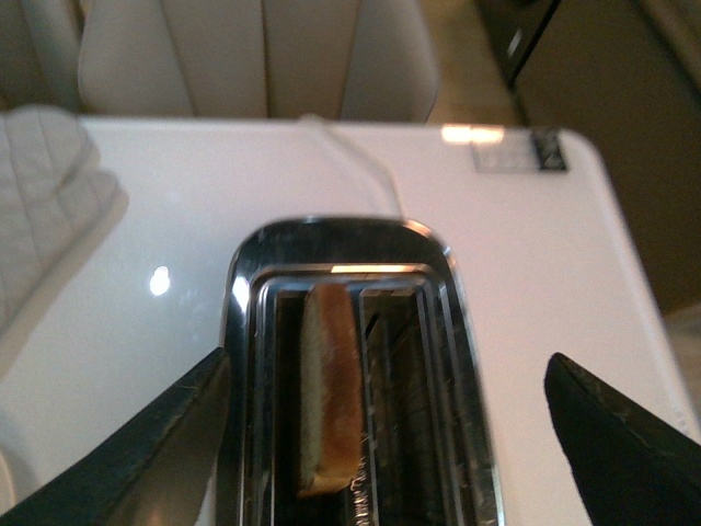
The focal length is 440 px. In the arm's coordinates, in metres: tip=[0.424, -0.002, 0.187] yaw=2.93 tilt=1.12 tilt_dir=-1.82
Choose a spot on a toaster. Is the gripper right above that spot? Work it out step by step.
Toaster: at (246, 330)
Spot straight below the gripper: (341, 457)
Gap right in the image ≈ -0.055 m
Gap up in the image ≈ 0.075 m
Image right, in the arm's axes = (cos(yaw), sin(yaw)) = (cos(2.93), sin(2.93)) = (-0.978, 0.210)
Image up, in the arm's axes = (-sin(yaw), cos(yaw)) = (-0.210, -0.978)
Move = gap right · image right + gap up · image up = -0.055 · (-0.978, 0.210) + 0.075 · (-0.210, -0.978) = (0.038, -0.085) m
Goal = tip + move = (0.424, -0.002) + (0.038, -0.085) = (0.462, -0.087) m
Length of the move = √(0.038² + (-0.085)²) = 0.093 m
Lined up (within 0.02 m)? 0.093 ≥ 0.02, so no
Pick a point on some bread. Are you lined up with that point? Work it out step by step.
Bread: at (331, 384)
Spot straight below the gripper: (341, 457)
Gap right in the image ≈ -0.007 m
Gap up in the image ≈ 0.030 m
Image right, in the arm's axes = (cos(yaw), sin(yaw)) = (cos(2.93), sin(2.93)) = (-0.978, 0.210)
Image up, in the arm's axes = (-sin(yaw), cos(yaw)) = (-0.210, -0.978)
Move = gap right · image right + gap up · image up = -0.007 · (-0.978, 0.210) + 0.030 · (-0.210, -0.978) = (0.001, -0.031) m
Goal = tip + move = (0.424, -0.002) + (0.001, -0.031) = (0.425, -0.033) m
Length of the move = √(0.001² + (-0.031)²) = 0.031 m
Lined up (within 0.02 m)? 0.031 ≥ 0.02, so no
